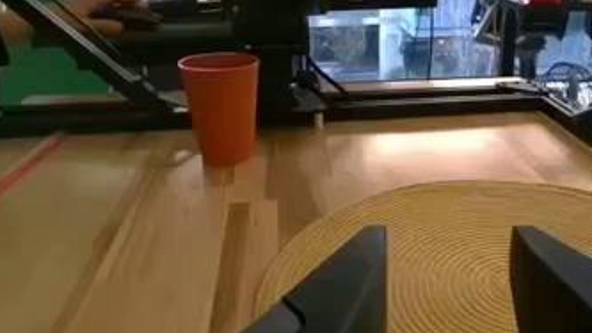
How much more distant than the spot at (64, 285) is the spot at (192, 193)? 0.131 meters.
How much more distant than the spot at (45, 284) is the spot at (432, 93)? 0.354 meters.
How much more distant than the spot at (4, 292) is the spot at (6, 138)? 0.308 meters.
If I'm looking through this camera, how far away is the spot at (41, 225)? 0.533 meters.
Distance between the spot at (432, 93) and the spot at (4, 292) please 0.565 meters.
